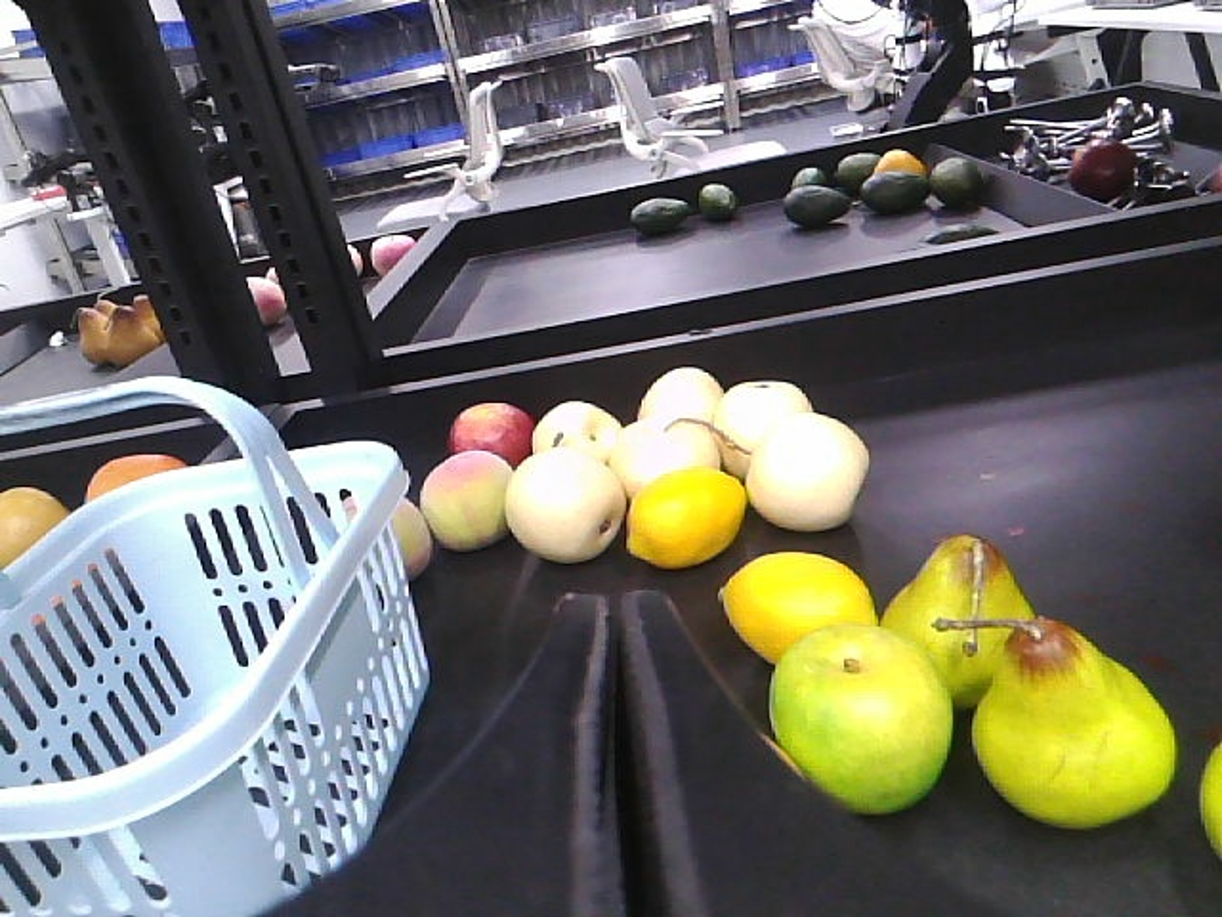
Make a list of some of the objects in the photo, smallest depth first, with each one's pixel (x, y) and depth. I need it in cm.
1. yellow-green pear: [1070, 736], 37.8 cm
2. green round fruit: [862, 711], 40.2 cm
3. yellow-green pear: [965, 577], 45.0 cm
4. yellow lemon: [772, 602], 50.7 cm
5. white plastic basket: [214, 675], 60.7 cm
6. yellow lemon: [686, 516], 62.3 cm
7. red apple: [505, 428], 79.2 cm
8. orange fruit: [115, 472], 80.7 cm
9. green round fruit: [955, 182], 131.0 cm
10. green round fruit: [883, 191], 137.5 cm
11. green round fruit: [810, 207], 138.0 cm
12. orange fruit: [900, 159], 141.0 cm
13. green round fruit: [852, 170], 148.9 cm
14. green round fruit: [808, 176], 152.1 cm
15. green round fruit: [718, 201], 153.9 cm

